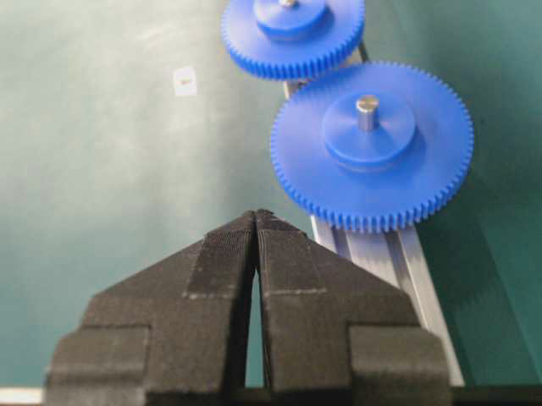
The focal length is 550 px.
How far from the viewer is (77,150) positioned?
1.436 ft

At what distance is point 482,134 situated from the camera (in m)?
0.374

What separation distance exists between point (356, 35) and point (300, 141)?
0.277ft

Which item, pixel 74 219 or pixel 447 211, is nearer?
pixel 447 211

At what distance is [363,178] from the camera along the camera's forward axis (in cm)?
31.6

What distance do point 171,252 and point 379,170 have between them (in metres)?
0.152

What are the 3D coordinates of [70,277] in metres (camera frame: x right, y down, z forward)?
(-0.136, 0.046, 0.380)

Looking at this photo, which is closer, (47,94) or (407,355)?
(407,355)

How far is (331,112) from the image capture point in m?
0.331

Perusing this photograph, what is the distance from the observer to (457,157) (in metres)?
0.311

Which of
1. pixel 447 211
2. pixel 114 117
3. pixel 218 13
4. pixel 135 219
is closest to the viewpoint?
pixel 447 211

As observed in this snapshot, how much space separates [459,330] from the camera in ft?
1.030

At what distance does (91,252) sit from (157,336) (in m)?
0.324

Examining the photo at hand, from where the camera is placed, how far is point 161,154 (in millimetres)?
419

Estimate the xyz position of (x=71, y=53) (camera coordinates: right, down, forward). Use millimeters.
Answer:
(-177, -142, 496)

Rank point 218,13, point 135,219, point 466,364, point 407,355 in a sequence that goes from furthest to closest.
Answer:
point 218,13, point 135,219, point 466,364, point 407,355

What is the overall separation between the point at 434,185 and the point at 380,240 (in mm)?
45

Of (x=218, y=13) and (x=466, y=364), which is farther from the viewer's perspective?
(x=218, y=13)

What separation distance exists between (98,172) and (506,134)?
0.970 feet

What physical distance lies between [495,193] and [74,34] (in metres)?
0.391

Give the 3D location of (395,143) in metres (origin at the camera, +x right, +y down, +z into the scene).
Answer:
(0.073, -0.038, 0.312)

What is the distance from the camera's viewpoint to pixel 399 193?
307 millimetres

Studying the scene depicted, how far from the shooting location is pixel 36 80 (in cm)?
48.7
